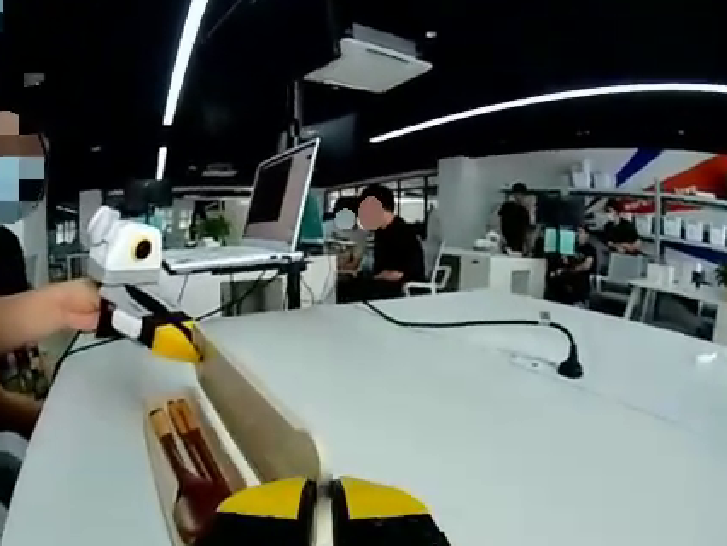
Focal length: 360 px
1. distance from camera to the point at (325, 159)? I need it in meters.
2.070 metres
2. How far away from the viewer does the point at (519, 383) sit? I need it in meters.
0.398 metres
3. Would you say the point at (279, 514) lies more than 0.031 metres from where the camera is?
Yes
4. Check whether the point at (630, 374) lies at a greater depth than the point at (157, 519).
Yes
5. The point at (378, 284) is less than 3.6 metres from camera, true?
Yes
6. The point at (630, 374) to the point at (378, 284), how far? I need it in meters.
1.906 metres
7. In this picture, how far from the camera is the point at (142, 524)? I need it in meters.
0.143 metres
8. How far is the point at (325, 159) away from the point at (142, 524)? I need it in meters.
2.098 metres
